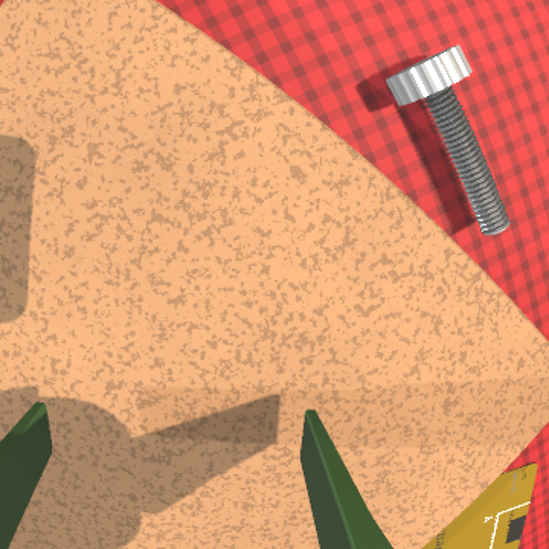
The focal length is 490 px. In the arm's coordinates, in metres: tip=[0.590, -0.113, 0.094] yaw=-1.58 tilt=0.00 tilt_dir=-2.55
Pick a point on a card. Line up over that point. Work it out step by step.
Card: at (491, 514)
Going straight down, the gripper lands at: (177, 407)
Gap right in the picture ≈ 0.133 m
Gap up in the picture ≈ -0.074 m
Picture right, in the arm's axes = (cos(yaw), sin(yaw)) = (cos(-1.58), sin(-1.58)) = (-0.009, -1.000)
Picture up, in the arm's axes = (-sin(yaw), cos(yaw)) = (1.000, -0.009)
Move = gap right * picture right + gap up * picture up = 0.133 * (-0.009, -1.000) + (-0.074) * (1.000, -0.009) = (-0.075, -0.132) m
New position = tip + move = (0.590, -0.113) + (-0.075, -0.132) = (0.515, -0.245) m
Distance to move = sqrt((-0.075)^2 + (-0.132)^2) = 0.152 m
Lined up already (within 0.02 m)? 0.152 >= 0.02, so no
